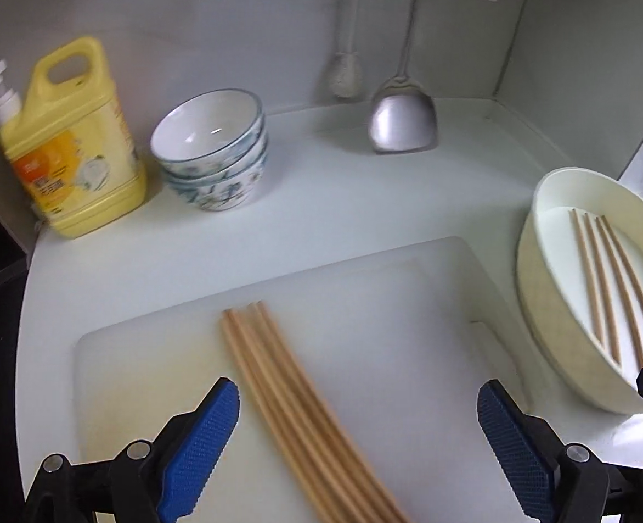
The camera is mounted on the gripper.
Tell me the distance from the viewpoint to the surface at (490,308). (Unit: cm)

Somewhere near 26.9 cm.

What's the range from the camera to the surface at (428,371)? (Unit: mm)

236 mm or so.

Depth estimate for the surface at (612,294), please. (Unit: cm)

About 25.8 cm from the camera.

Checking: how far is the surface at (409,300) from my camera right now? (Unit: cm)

About 27.3 cm from the camera.

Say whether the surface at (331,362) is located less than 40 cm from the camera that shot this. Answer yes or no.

Yes.

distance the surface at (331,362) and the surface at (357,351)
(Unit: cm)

Roughly 2.2 cm in a straight line.

